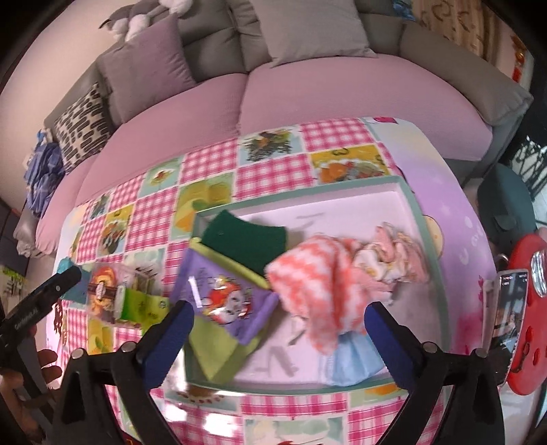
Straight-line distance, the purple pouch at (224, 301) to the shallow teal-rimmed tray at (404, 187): 0.251 m.
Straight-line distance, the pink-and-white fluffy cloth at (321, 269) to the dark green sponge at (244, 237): 0.104 m.
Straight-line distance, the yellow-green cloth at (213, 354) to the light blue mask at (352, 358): 0.139 m.
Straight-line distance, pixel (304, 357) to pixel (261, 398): 0.074 m.
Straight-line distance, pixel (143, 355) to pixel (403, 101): 0.634 m.
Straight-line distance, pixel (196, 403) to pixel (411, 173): 0.452 m.
